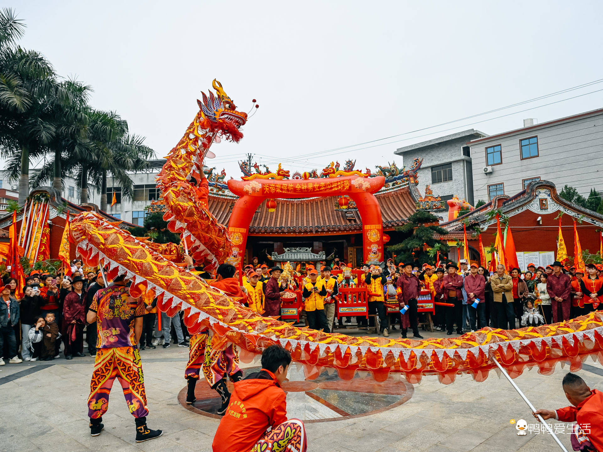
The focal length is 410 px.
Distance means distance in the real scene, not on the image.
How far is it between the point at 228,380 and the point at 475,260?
13263 millimetres

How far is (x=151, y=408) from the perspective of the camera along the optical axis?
448cm

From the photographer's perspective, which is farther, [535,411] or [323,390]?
[323,390]

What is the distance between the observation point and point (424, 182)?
2978 centimetres

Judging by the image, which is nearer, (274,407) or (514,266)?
(274,407)

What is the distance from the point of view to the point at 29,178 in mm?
20328

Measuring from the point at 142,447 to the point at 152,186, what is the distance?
33461 mm

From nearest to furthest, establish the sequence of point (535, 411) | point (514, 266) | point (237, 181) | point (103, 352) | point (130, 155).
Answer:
1. point (535, 411)
2. point (103, 352)
3. point (514, 266)
4. point (237, 181)
5. point (130, 155)

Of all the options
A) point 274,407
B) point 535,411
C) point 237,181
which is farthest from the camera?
point 237,181

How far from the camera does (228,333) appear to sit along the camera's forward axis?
3.49 m

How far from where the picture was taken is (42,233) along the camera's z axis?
12.0 m

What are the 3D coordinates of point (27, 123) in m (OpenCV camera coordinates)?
(-11.58, -4.32, 17.20)

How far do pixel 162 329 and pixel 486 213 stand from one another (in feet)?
39.2

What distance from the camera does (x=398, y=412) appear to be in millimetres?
4191

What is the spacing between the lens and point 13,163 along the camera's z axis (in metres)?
19.3

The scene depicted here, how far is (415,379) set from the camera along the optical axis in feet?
10.7

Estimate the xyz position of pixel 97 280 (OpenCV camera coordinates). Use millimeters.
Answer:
(-3314, 890, 6621)

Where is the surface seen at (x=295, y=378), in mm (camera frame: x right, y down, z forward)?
(-60, 1573, 4203)

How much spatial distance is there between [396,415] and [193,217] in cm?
293

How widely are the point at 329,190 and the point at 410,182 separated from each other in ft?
15.5

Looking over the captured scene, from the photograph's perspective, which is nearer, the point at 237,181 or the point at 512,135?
the point at 237,181

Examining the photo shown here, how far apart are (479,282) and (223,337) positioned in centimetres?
682

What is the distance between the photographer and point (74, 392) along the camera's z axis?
5.11m
